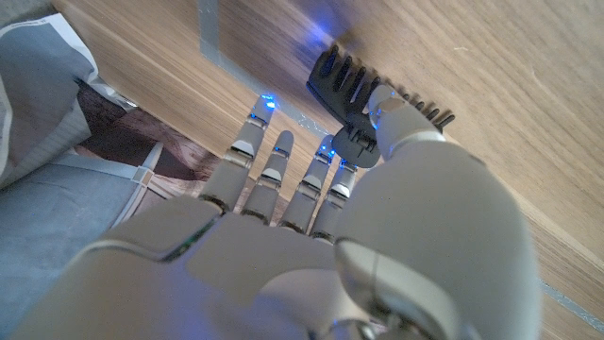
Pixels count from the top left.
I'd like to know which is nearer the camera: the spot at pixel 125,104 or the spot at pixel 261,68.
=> the spot at pixel 261,68
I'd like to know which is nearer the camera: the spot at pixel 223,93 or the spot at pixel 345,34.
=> the spot at pixel 345,34
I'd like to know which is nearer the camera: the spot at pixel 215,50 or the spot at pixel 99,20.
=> the spot at pixel 215,50
